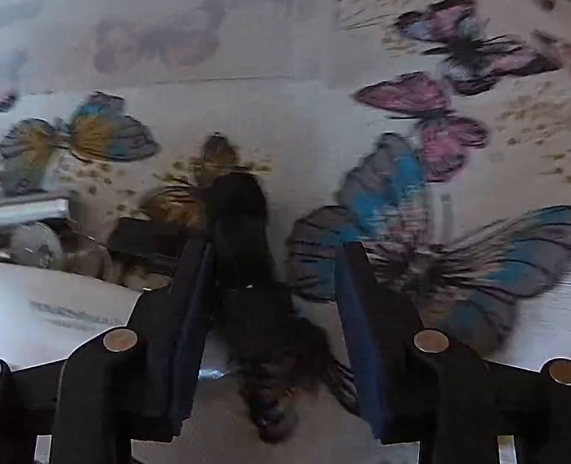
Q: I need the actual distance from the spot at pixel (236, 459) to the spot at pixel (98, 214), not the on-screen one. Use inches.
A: 3.8 inches
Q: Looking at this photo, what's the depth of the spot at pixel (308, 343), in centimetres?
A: 12.5 centimetres
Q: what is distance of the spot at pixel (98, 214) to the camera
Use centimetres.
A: 15.4 centimetres
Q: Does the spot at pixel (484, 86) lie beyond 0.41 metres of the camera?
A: no
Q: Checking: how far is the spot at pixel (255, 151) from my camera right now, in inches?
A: 6.5 inches
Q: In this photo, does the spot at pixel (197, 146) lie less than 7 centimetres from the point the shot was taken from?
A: no
